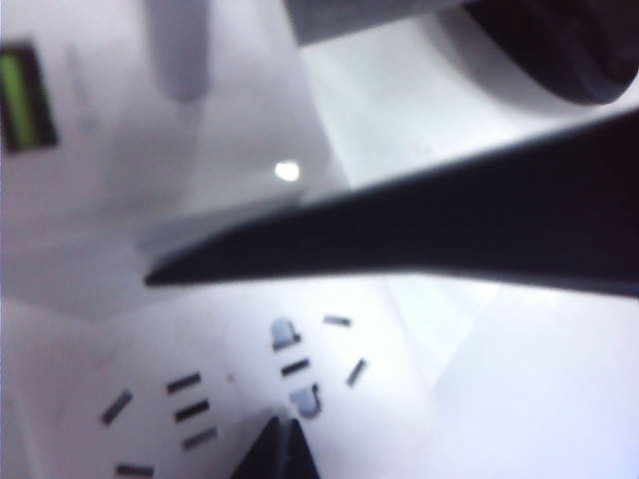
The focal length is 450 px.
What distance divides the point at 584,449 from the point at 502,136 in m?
0.12

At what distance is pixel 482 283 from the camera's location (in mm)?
163

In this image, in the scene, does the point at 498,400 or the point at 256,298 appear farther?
the point at 498,400

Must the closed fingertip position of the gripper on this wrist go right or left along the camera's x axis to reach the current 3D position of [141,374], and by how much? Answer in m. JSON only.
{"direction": "left", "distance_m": 0.030}

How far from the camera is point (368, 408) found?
0.361 feet

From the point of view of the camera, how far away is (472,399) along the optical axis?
15.1 centimetres

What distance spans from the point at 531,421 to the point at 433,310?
5.0 cm

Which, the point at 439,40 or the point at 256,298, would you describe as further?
the point at 439,40

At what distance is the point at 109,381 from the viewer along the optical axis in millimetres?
95

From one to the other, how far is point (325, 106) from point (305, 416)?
105 mm

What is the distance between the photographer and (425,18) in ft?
0.61

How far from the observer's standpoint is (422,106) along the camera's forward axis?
0.17 metres

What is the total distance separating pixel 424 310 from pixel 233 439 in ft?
0.26

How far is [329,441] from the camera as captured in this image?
10.5 centimetres

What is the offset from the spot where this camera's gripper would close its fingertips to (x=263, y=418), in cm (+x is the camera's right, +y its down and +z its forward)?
(-0.5, 0.2, 0.6)

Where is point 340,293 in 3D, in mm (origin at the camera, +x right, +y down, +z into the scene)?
(3, 13, 114)

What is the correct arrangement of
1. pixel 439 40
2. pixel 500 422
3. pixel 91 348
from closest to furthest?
pixel 91 348, pixel 500 422, pixel 439 40

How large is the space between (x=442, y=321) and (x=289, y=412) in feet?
0.23

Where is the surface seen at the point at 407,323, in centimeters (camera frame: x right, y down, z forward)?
(2.6, 2.8, 15.0)

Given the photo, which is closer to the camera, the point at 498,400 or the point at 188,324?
the point at 188,324

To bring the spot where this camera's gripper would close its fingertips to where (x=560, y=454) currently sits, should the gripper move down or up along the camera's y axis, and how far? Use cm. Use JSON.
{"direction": "down", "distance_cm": 3.5}

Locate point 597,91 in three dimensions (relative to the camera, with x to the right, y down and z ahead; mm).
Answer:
(108, -60, 183)

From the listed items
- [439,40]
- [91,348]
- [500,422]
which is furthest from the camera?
[439,40]

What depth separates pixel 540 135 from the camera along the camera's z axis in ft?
0.61

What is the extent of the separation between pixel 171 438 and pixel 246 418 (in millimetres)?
16

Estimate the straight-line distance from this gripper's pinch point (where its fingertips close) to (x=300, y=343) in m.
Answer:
0.02

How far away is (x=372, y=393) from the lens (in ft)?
0.36
